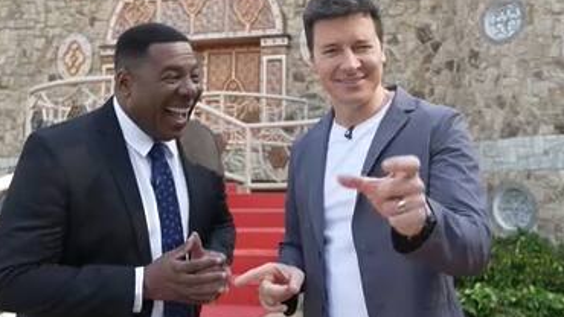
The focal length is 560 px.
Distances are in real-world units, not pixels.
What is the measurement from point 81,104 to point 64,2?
8.75ft

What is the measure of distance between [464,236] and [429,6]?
7.97 meters

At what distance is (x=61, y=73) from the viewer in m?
10.2

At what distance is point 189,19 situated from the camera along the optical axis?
32.0 ft

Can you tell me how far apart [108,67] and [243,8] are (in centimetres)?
255

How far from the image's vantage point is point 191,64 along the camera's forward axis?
1.86 meters

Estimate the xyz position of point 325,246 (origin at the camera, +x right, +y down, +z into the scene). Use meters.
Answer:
(0.13, 0.24, 1.61)

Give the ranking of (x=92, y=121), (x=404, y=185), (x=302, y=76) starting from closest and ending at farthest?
(x=404, y=185), (x=92, y=121), (x=302, y=76)

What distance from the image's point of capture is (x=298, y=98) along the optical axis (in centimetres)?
907

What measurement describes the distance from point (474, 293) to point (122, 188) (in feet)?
12.3

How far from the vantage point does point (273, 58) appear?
925 cm

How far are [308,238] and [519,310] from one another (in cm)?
375

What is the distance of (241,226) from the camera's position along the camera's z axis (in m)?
5.62

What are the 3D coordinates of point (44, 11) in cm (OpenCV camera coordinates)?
(-427, -271, 1045)

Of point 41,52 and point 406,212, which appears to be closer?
point 406,212

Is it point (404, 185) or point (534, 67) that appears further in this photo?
point (534, 67)

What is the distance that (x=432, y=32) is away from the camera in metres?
8.56

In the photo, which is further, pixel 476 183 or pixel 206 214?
pixel 206 214

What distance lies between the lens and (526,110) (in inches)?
273

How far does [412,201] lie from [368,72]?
1.65ft

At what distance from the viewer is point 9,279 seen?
1574 mm

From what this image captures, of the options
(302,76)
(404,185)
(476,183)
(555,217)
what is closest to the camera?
(404,185)

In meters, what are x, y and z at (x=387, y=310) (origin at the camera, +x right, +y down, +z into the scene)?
(0.28, 0.39, 1.47)
